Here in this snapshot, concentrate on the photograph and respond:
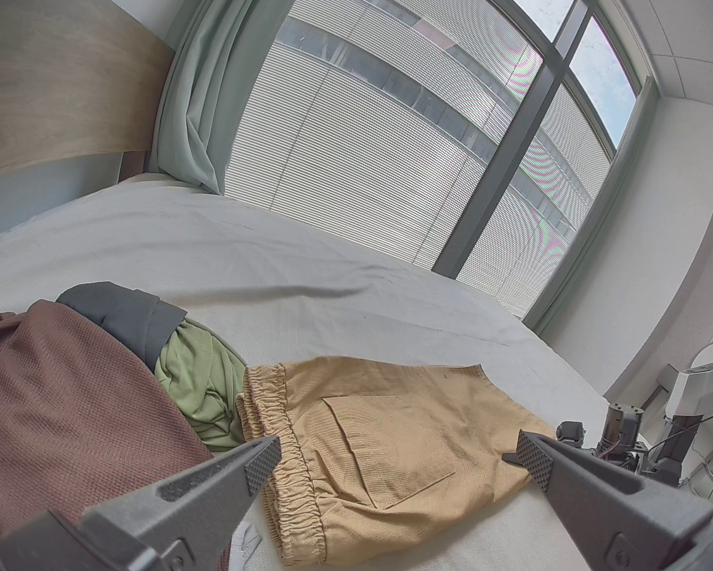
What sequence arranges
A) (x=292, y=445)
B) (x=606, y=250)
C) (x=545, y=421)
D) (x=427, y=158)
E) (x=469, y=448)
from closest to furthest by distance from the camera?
(x=292, y=445), (x=469, y=448), (x=545, y=421), (x=427, y=158), (x=606, y=250)

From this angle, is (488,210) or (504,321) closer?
(504,321)

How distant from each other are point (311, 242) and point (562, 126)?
1803 millimetres

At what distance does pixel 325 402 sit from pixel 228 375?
98 millimetres

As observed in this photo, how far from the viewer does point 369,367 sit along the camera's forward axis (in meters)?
0.31

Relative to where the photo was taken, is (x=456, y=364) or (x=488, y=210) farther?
(x=488, y=210)

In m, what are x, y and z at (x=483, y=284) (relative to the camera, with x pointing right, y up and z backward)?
(0.855, 0.019, -1.576)

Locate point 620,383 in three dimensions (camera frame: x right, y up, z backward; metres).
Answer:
(2.017, -0.716, -1.208)

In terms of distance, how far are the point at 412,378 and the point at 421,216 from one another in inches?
45.46

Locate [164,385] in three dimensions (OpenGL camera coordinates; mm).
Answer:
(-172, -81, -185)

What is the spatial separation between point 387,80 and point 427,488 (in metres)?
1.39

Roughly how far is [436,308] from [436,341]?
244 mm

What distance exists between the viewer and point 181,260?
416mm

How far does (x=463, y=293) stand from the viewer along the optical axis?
122.1 centimetres

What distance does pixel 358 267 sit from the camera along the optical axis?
82.2 centimetres

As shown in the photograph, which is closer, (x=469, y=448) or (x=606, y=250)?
(x=469, y=448)

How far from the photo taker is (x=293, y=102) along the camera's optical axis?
0.93m

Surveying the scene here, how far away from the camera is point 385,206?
4.151ft

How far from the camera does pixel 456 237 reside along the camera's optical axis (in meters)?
1.45

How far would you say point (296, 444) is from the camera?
0.566 ft

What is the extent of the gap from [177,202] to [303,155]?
1.882 feet

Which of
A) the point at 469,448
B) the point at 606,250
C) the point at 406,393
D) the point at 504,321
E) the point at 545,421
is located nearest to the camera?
the point at 469,448

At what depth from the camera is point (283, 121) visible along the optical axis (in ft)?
3.13
